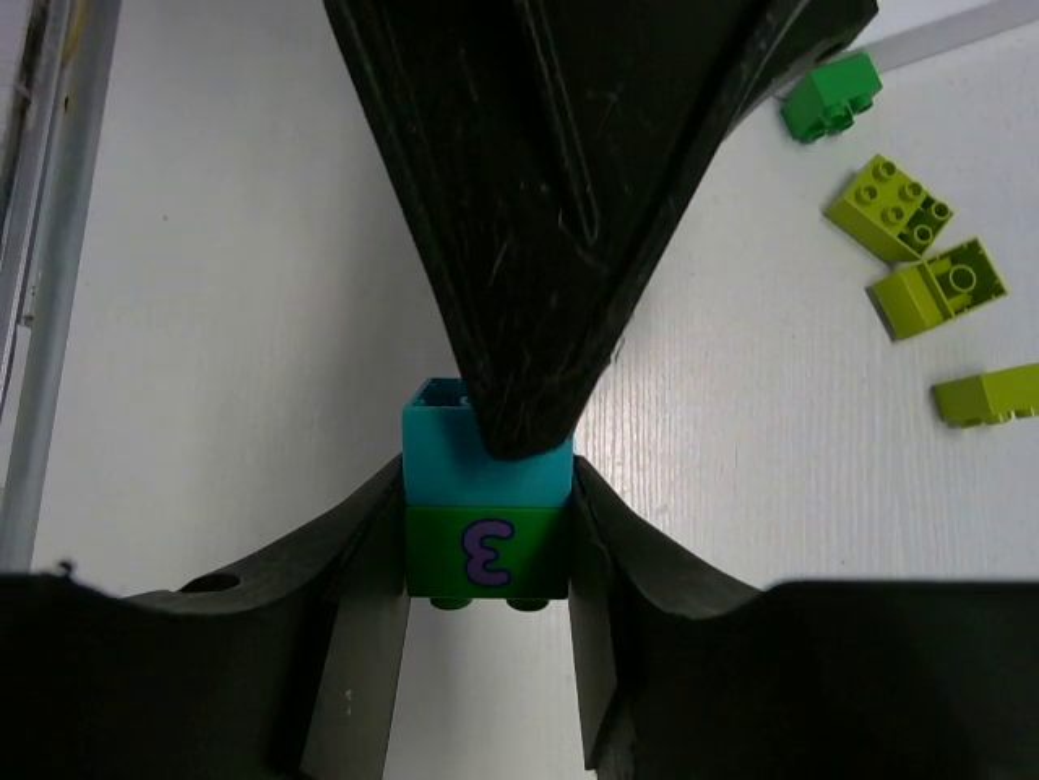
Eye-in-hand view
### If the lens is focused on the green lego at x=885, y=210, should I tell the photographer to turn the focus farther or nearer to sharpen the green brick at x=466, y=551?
nearer

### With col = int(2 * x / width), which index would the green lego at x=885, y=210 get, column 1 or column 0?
column 1

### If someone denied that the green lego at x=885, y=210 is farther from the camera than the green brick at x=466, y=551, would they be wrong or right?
wrong

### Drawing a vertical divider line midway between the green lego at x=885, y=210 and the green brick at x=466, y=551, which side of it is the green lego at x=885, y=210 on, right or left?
right

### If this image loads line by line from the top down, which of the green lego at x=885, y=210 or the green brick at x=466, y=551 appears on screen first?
the green lego

